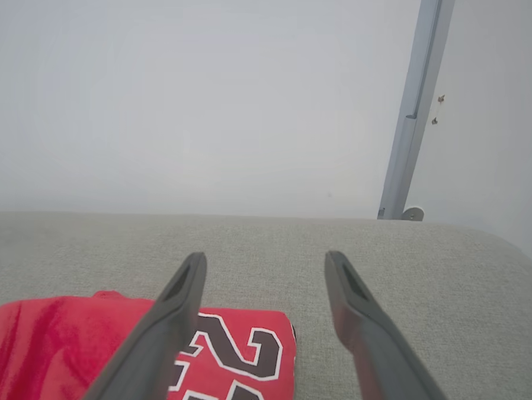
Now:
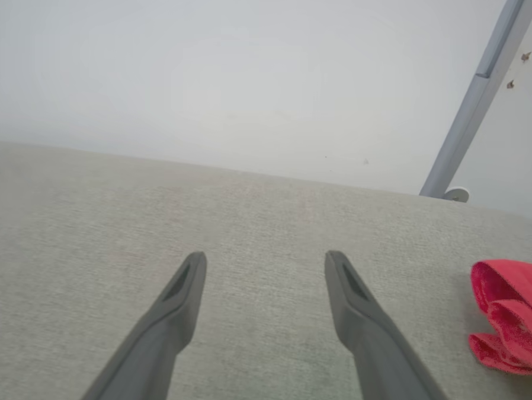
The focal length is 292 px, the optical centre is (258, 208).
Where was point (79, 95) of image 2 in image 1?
[88, 166]
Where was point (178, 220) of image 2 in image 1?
[177, 258]
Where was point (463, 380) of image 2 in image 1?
hidden
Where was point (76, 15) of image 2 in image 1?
[85, 106]
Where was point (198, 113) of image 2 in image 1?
[188, 170]
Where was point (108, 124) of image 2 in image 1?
[114, 187]
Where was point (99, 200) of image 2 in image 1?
[117, 250]
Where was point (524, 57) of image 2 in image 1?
[440, 99]
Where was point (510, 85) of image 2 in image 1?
[434, 122]
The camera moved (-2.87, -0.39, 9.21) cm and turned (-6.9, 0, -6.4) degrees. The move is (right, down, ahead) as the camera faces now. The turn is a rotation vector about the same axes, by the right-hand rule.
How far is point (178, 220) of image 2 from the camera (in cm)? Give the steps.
In image 1: (177, 258)
Lens distortion: small
Without the rotation = (177, 258) rotated by (6.9, 0, 6.4) degrees = (175, 213)
Parallax in y = 213 - 220 = -7 px, too small to triangulate
Estimated depth ≈ 26.2 cm
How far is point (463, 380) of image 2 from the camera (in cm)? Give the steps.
In image 1: hidden, so can't triangulate
Estimated depth ≈ 16.8 cm
